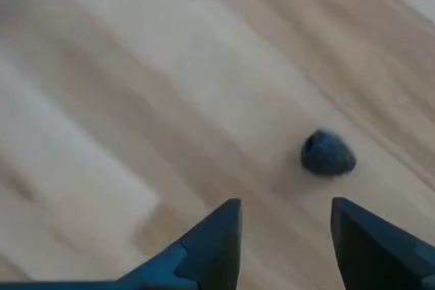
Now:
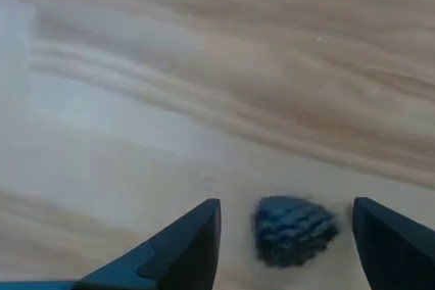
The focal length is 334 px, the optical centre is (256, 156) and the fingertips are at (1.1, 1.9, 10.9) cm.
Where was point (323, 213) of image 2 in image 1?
[347, 151]
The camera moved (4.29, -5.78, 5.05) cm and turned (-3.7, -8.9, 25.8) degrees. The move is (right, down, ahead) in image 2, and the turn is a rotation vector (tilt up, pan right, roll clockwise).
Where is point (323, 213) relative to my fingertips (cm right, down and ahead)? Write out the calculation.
In image 1: (347, 151)
Lens distortion: small
With the camera's turn undone = (347, 151) rotated by (3.7, 8.9, -25.8) degrees = (388, 76)
Parallax in y = 76 - 213 = -137 px
Pixels from centre = 76 - 156 = -80 px
Depth = (focal length · move down - pixels from centre · move ahead) / parallax = (334 · (-5.78) - (-80) · 5.05) / (-137) = (-1930.52 - (-404)) / (-137) = -1526.52 / (-137) = 11.1 cm
Right of the camera = (x - centre x) · depth / focal length = (323 - 256) · 11.1 / 334 = 2.2 cm
Down from the camera = (y - centre y) · depth / focal length = (213 - 156) · 11.1 / 334 = 1.9 cm
From the fingertips = (right, down, depth) - fingertips = (2.2, 1.9, 11.1) - (1.1, 1.9, 10.9) = (1.1, 0.0, 0.2) cm
Would closing now pinch that exact spot? yes
